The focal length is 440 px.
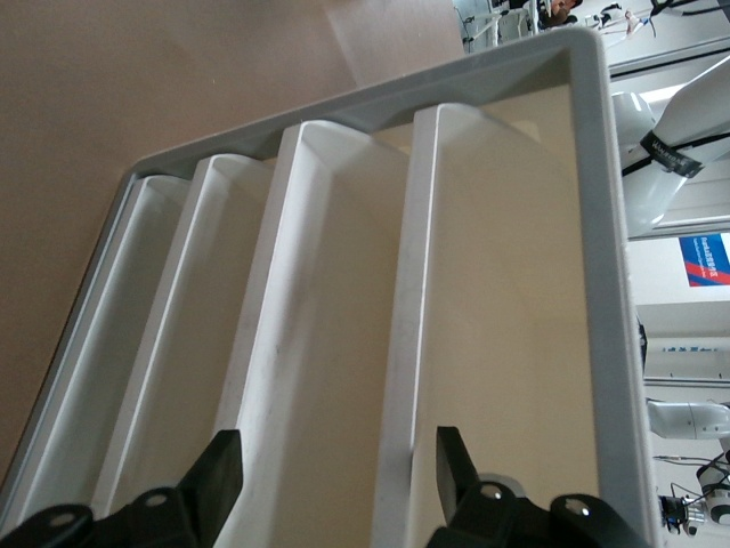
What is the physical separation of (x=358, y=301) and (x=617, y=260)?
0.368 feet

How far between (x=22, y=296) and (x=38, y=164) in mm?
77

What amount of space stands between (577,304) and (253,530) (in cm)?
15.4

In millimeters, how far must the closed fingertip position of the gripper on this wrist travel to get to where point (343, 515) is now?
31

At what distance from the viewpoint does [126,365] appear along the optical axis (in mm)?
248

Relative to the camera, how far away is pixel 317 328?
20.3 cm

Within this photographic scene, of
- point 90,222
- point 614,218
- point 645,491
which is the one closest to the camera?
point 645,491

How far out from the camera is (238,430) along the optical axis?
154mm

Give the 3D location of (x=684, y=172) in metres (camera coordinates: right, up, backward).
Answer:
(0.460, 0.154, -0.636)

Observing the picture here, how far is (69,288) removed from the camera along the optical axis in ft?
0.868

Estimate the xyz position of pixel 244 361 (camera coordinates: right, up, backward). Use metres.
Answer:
(-0.049, -0.033, -0.176)

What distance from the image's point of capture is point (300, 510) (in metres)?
0.173

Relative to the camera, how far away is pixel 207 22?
384 millimetres

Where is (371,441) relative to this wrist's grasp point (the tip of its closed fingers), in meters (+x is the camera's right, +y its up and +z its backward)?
(0.011, -0.005, -0.018)

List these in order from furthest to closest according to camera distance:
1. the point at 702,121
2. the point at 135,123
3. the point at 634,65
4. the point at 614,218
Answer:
the point at 634,65
the point at 702,121
the point at 135,123
the point at 614,218

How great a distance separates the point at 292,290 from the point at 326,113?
98 millimetres

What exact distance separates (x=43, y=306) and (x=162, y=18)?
0.780 feet

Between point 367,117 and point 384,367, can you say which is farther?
point 367,117

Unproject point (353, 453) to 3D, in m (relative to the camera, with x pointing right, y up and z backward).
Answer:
(-0.006, -0.072, -0.181)

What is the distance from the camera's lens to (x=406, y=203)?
0.180 meters

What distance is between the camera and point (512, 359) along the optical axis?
18.3 centimetres

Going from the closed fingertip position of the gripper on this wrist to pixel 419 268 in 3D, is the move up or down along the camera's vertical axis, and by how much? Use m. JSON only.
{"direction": "up", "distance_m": 0.066}

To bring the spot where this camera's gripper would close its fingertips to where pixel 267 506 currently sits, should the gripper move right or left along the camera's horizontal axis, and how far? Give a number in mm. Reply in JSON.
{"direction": "left", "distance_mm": 29}

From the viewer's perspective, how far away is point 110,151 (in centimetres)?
29.5

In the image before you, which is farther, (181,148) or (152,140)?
(152,140)

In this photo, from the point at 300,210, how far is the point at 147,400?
0.117 m

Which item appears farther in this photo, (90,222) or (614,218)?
(90,222)
